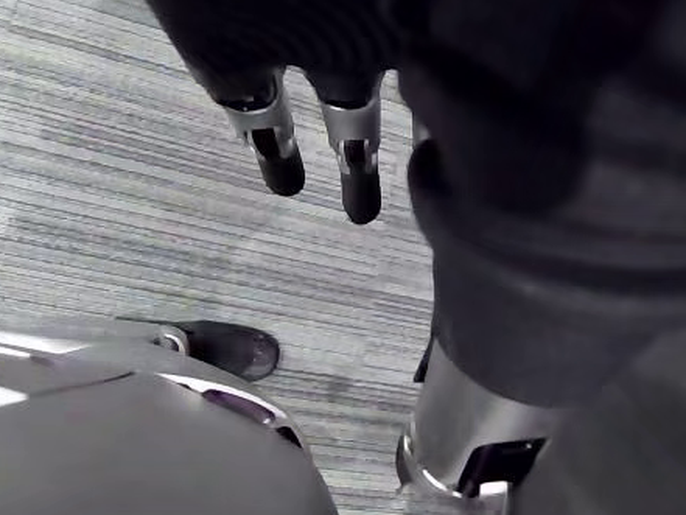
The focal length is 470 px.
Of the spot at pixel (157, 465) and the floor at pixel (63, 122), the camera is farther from the floor at pixel (63, 122).
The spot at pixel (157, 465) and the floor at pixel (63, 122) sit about 0.575 m from each other.
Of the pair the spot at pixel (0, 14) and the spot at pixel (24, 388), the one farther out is the spot at pixel (0, 14).
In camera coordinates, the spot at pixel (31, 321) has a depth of 0.549 m.
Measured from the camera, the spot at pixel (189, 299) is 0.570 m away.
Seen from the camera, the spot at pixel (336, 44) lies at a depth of 0.083 m.
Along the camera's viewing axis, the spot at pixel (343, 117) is 0.154 m out.
